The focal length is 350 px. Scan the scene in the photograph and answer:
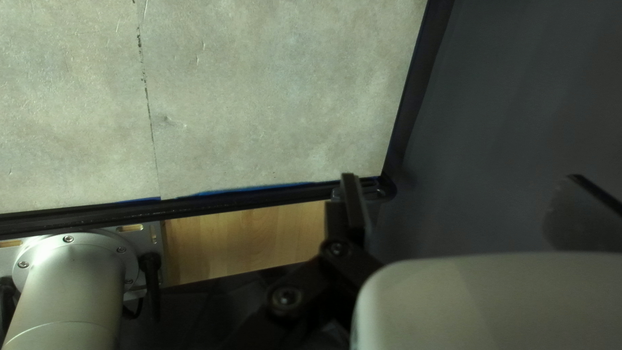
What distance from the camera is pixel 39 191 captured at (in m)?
0.359

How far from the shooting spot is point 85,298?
1.097 feet

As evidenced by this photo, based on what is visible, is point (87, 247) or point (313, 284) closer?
point (313, 284)

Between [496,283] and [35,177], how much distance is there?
42.3cm

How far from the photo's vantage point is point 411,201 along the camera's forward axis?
534mm

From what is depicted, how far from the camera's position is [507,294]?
71mm

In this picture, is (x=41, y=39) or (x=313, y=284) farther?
(x=41, y=39)

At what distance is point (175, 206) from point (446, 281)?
1.273 feet

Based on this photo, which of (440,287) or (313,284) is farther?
(313,284)

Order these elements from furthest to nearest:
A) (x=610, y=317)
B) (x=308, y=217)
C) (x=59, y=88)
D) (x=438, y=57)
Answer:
(x=308, y=217) → (x=438, y=57) → (x=59, y=88) → (x=610, y=317)

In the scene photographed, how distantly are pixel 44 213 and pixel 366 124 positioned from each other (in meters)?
0.386

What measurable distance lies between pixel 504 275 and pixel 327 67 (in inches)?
13.97

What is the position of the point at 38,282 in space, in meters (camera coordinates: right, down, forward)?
(-0.278, 0.109, 0.352)

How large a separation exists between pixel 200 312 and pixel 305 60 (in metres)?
0.554

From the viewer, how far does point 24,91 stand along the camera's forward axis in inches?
12.14

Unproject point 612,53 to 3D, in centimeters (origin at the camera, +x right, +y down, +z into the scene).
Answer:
(25.5, -10.3, 29.2)

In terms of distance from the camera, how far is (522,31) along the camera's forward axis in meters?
0.355

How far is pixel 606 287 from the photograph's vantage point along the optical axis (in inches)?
2.85

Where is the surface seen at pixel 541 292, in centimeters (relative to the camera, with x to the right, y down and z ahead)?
(4.8, 2.4, 7.2)

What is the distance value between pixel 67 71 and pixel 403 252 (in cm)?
49.9

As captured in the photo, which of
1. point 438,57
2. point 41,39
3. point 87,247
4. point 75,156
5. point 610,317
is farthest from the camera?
point 438,57

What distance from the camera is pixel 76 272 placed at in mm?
355

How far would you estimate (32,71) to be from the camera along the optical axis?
30.2 centimetres
